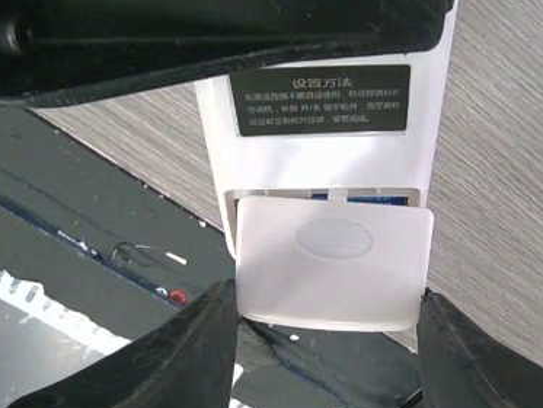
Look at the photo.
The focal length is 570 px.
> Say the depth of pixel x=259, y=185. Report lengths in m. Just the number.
0.139
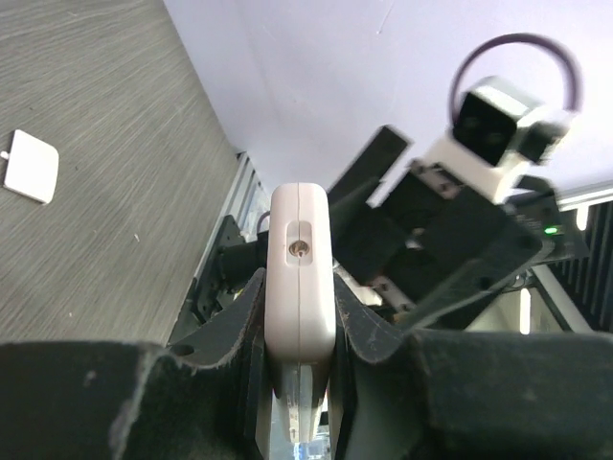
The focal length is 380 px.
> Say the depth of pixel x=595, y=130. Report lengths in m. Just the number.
0.707
